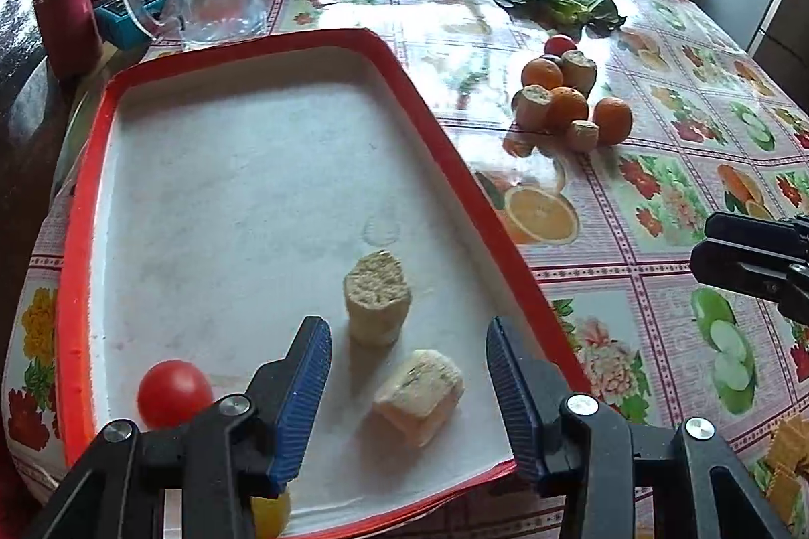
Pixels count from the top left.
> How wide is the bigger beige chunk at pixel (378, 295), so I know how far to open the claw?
roughly 1.0 inches
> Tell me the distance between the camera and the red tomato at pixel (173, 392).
roughly 4.8 inches
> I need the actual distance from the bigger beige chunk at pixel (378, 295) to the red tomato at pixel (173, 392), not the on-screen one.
roughly 3.4 inches
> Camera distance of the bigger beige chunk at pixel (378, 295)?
roughly 6.0 inches
